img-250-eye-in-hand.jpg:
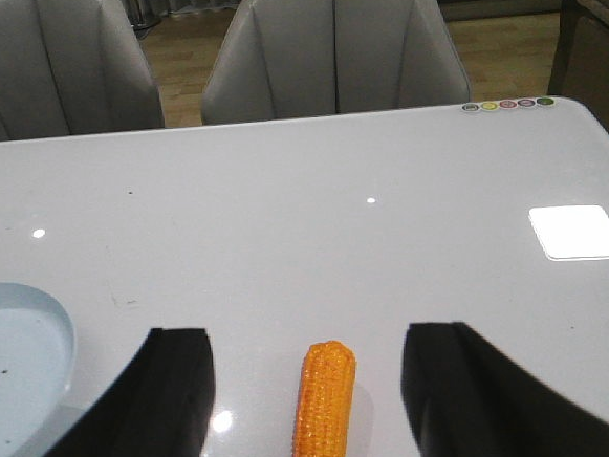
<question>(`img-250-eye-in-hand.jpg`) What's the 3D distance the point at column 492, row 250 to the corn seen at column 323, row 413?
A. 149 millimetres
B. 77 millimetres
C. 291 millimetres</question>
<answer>C</answer>
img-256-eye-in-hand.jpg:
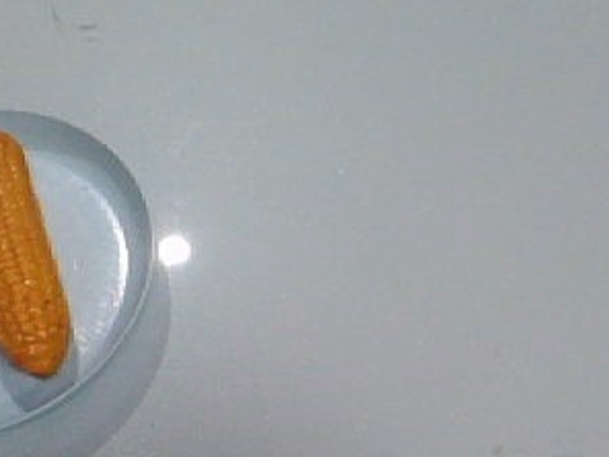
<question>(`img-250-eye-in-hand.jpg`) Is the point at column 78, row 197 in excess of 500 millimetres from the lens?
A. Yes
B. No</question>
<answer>A</answer>
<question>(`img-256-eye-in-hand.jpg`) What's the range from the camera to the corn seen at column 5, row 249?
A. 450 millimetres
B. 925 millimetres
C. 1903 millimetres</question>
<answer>A</answer>
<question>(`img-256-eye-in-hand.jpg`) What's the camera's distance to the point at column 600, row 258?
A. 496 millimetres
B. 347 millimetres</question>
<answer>A</answer>
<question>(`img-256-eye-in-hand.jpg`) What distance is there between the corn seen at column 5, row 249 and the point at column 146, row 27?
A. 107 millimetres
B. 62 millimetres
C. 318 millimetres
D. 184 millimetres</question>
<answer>D</answer>
